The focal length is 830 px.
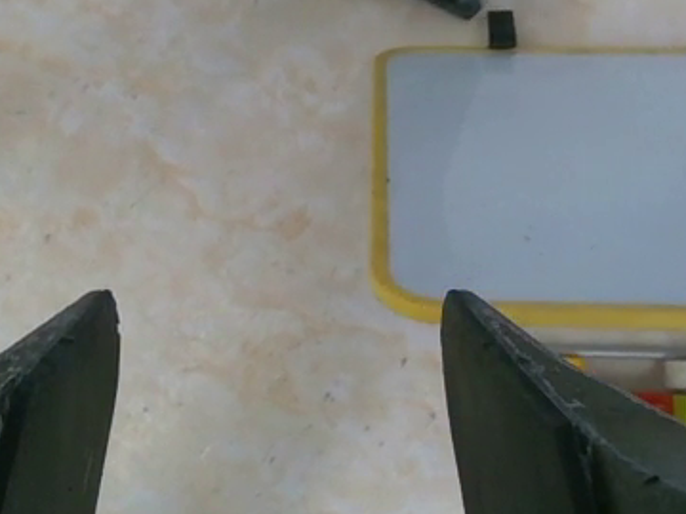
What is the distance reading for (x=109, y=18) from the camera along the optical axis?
0.443 m

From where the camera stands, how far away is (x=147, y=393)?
422mm

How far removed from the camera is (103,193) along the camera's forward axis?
1.421ft

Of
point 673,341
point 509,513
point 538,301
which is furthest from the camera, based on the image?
point 673,341

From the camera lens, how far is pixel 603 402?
0.318 ft

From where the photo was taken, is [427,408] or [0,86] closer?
[427,408]

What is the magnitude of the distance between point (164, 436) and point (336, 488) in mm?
89

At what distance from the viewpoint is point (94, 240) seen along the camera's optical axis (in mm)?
431

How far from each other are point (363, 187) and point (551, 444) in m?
0.341

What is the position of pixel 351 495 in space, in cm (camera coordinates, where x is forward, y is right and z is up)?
(41.2, 0.3, -11.6)

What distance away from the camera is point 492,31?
0.421 m

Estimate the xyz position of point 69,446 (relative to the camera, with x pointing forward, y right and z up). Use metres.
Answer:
(0.113, -0.037, -0.026)

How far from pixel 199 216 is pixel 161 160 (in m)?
0.037

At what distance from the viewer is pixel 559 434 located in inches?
3.51

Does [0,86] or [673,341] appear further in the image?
[0,86]

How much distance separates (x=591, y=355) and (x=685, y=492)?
359mm

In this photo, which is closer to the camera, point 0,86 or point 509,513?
point 509,513

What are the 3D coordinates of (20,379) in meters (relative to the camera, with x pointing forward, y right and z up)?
(0.096, -0.038, -0.014)

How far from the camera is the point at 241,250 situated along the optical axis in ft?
1.400

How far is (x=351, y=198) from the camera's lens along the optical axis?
1.401ft

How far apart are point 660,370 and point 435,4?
0.210 metres

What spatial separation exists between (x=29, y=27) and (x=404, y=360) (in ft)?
0.900

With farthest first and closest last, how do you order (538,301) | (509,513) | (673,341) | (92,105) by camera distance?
(92,105), (673,341), (538,301), (509,513)
